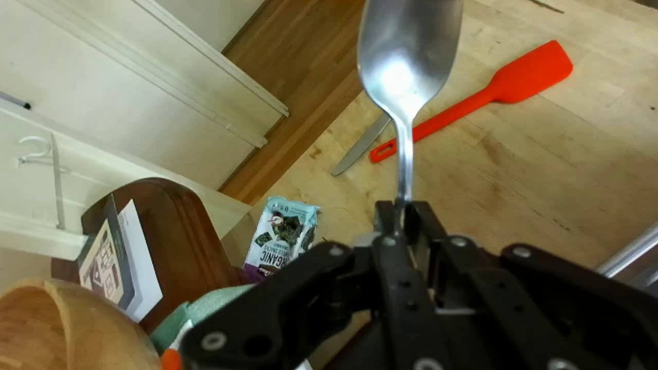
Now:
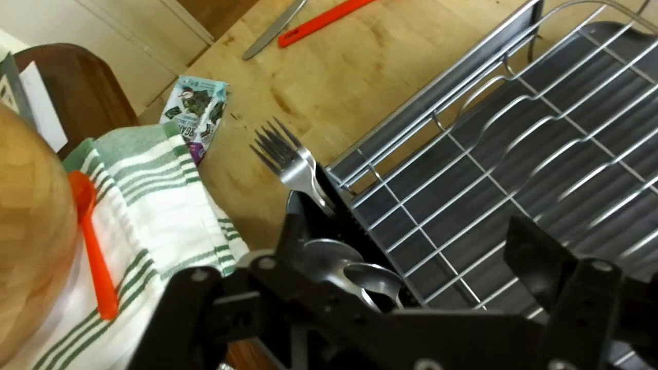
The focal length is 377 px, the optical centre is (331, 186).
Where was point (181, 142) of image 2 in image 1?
hidden
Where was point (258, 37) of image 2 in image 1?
[347, 151]
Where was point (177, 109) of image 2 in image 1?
[267, 235]
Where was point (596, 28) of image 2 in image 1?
out of view
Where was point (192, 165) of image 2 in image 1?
hidden
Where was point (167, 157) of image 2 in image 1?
hidden
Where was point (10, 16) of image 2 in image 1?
[115, 114]
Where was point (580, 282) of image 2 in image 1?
on the gripper
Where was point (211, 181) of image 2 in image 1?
hidden
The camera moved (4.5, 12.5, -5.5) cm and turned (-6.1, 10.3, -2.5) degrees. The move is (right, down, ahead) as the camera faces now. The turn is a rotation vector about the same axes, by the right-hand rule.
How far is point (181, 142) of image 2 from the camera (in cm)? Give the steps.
Match in image 1: hidden, so can't triangulate
Depth by eye ≈ 40.5 cm
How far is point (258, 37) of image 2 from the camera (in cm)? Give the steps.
Match in image 1: (347, 151)
Lens distortion: small
Without the rotation = (347, 151) rotated by (6.1, -10.3, 2.5) degrees = (281, 109)
Shift in y = 109 - 37 = 72 px
Pixels from centre = 109 - 186 = -77 px
Depth = (focal length · move down - pixels from centre · move ahead) / shift = (377 · 12.5 - (-77) · (-5.5)) / 72 = (4712.5 - 423.5) / 72 = 4289 / 72 = 59.6 cm
